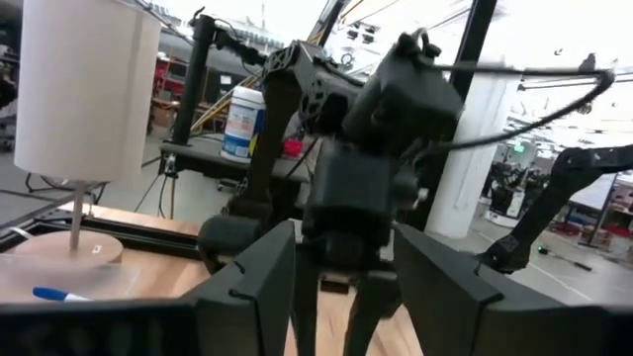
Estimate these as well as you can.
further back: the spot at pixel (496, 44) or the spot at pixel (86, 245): the spot at pixel (496, 44)
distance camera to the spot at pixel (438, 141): 215 mm
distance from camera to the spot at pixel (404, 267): 95 mm
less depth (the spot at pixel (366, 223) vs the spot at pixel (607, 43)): the spot at pixel (366, 223)
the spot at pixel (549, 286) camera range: 3329 mm
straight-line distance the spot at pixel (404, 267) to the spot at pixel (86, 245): 608 mm
